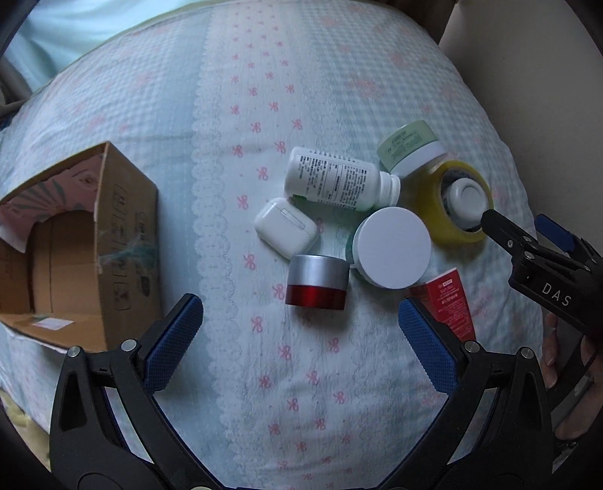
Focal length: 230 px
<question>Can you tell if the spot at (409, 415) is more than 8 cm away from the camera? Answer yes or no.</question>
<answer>yes</answer>
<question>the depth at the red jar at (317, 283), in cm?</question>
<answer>The red jar at (317, 283) sits about 17.5 cm away.</answer>
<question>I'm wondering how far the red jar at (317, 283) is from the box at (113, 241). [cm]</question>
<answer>Around 16.5 cm, point to point.</answer>
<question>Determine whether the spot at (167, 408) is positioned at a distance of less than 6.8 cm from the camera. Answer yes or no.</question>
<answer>no</answer>
